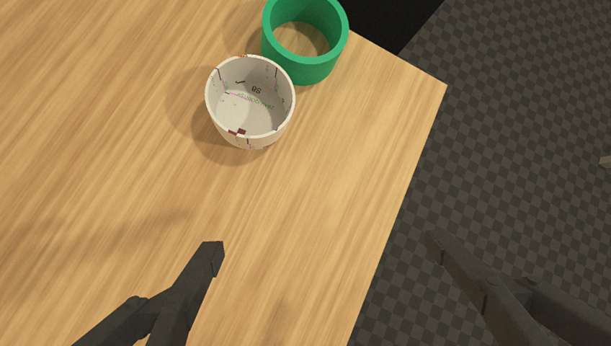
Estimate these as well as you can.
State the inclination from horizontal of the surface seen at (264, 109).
Approx. 0°
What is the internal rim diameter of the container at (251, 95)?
Approx. 7.9 cm
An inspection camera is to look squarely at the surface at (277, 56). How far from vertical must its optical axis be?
Approx. 89°
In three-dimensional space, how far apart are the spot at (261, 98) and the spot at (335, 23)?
Approx. 11.6 cm
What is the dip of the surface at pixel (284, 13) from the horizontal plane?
Approx. 90°
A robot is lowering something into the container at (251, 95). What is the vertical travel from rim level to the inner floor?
Approx. 4.7 cm
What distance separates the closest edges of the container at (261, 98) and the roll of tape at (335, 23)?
Approx. 1.3 cm
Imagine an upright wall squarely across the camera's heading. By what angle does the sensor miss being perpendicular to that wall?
Approx. 14°
